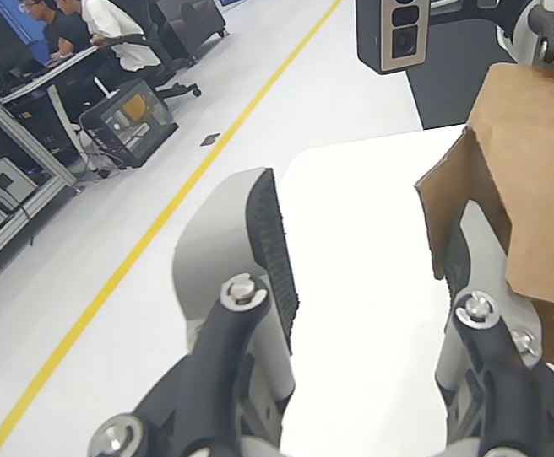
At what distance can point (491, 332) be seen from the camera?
0.249ft

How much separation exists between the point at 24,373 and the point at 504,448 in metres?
2.210

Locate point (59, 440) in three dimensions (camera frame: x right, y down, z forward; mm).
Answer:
(-731, 719, 1518)

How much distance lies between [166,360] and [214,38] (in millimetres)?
4090

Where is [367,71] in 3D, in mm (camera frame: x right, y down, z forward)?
(549, -973, 2398)

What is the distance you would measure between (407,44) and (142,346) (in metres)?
1.628

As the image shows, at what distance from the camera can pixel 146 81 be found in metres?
3.270

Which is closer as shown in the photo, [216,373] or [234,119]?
[216,373]

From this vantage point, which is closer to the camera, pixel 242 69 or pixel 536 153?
pixel 536 153

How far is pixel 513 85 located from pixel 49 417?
1897 millimetres

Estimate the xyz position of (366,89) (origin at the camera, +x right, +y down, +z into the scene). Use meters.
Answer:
(0.501, -0.796, 2.234)

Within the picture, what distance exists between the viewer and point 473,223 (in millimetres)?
106

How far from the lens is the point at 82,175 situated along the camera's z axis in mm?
3186

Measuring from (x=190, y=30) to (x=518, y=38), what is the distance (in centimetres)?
440.0

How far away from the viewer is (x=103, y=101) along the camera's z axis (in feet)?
9.373

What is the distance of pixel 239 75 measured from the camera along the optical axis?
3.406m

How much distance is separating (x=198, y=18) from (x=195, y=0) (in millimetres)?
172

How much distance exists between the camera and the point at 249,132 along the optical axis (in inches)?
99.27

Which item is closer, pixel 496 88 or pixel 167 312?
pixel 496 88

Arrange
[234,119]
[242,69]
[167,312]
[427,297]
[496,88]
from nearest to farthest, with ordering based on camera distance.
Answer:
[496,88], [427,297], [167,312], [234,119], [242,69]

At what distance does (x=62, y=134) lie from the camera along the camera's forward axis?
9.775 ft

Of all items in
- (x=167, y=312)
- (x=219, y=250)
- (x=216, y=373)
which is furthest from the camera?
(x=167, y=312)

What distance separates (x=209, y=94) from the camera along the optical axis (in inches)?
133.44
